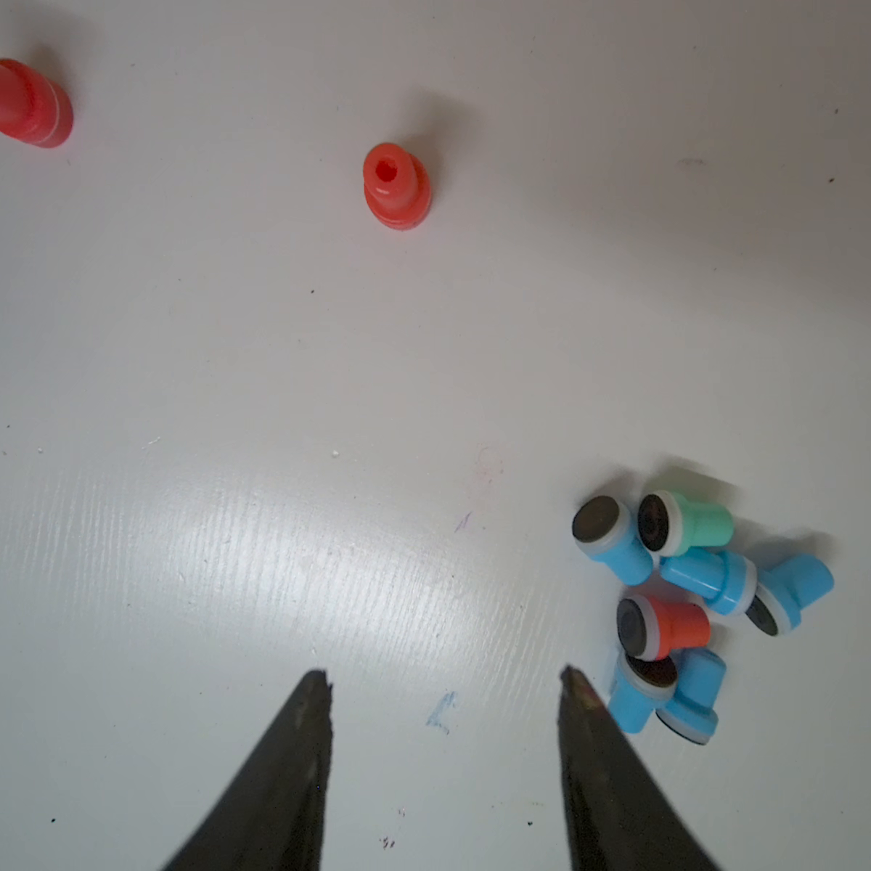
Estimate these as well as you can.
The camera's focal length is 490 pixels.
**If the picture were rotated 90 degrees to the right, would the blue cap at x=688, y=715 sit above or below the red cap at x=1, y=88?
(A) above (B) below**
(B)

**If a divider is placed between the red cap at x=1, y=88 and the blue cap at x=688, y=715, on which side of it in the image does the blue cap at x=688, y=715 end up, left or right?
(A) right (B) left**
(A)

